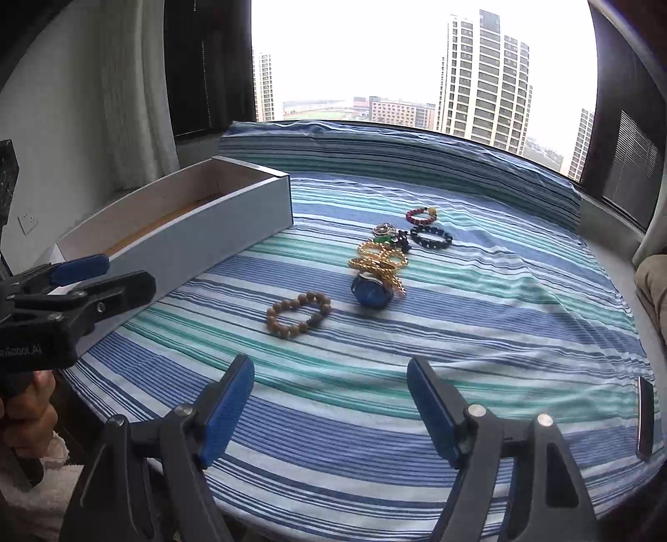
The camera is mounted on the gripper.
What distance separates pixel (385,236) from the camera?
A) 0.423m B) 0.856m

A)

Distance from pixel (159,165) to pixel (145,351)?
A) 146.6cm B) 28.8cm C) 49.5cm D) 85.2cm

D)

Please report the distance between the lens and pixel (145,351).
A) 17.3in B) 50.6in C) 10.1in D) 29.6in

C)

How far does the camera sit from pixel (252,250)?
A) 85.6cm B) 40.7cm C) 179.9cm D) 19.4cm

B)

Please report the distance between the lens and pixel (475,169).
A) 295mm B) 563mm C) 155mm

B)

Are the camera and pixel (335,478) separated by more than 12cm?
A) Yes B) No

A)

